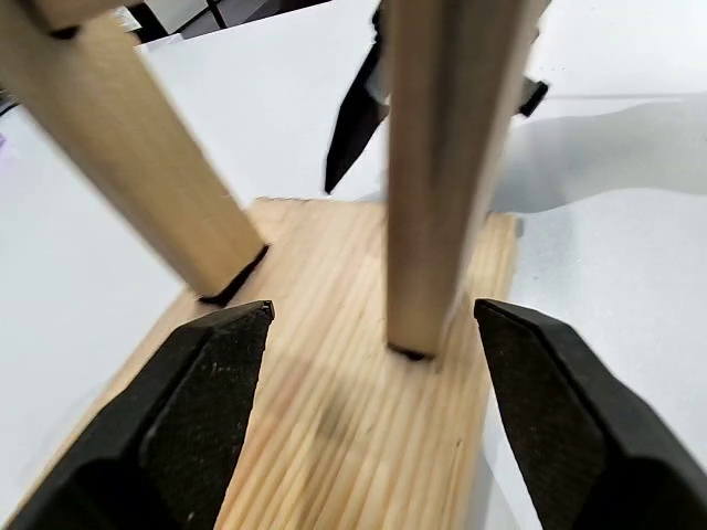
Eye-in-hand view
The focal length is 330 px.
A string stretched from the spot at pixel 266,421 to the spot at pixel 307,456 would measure one inch.
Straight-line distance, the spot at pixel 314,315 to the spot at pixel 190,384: four inches.
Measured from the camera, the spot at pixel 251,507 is five inches away.
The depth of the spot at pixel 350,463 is five inches.
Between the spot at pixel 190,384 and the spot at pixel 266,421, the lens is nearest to the spot at pixel 190,384.
